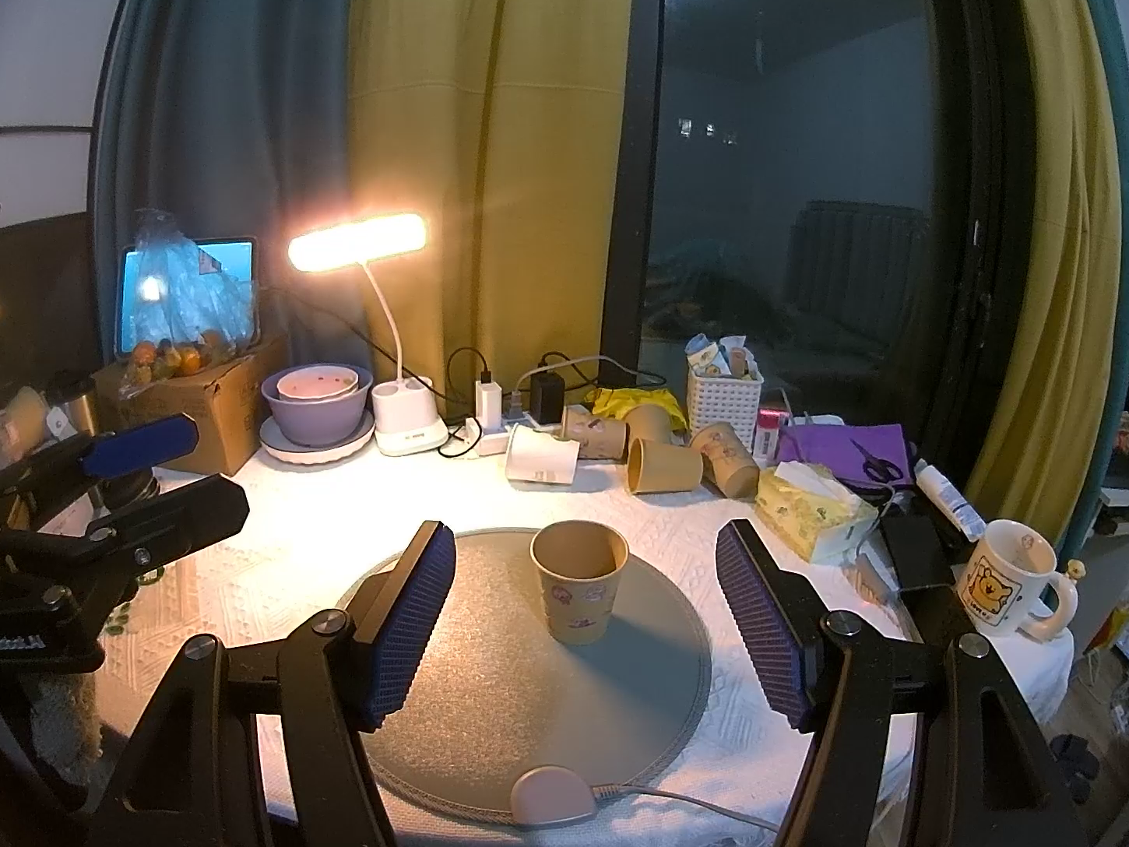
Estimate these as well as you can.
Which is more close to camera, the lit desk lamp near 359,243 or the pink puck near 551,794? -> The pink puck is closest.
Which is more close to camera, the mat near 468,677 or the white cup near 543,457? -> The mat is closest.
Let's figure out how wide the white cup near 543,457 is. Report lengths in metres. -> Around 0.086 m across.
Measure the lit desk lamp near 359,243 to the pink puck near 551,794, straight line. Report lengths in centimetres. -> 53.3 cm or so.
